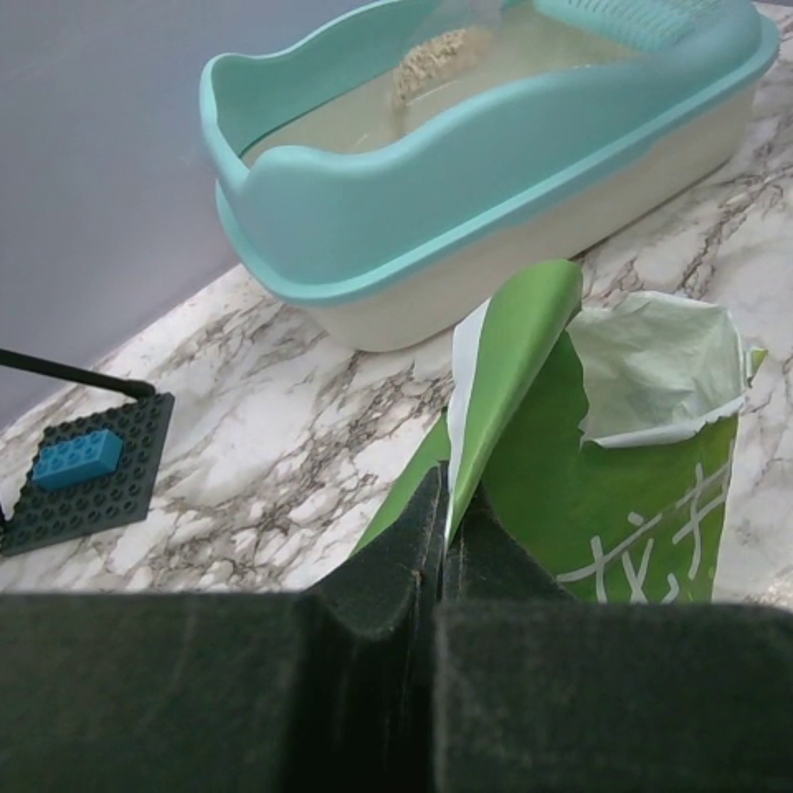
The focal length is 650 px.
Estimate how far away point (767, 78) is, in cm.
63.8
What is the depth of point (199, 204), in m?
0.650
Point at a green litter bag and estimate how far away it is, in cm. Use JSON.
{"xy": [613, 425], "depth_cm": 20.6}
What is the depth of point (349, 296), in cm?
44.9
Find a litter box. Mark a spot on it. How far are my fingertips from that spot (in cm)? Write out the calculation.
Where the fingertips would meet: at (455, 486), depth ~ 14.9 cm
Litter box: at (385, 235), depth ~ 44.3 cm
Forward = object depth - fingertip depth = 44.3 - 14.9 = 29.4 cm
Right of the fingertips ~ -6.1 cm
Down from the fingertips ~ -13.4 cm
Total distance = sqrt(forward**2 + right**2 + down**2) = sqrt(29.4**2 + (-6.1)**2 + (-13.4)**2) = 32.9 cm
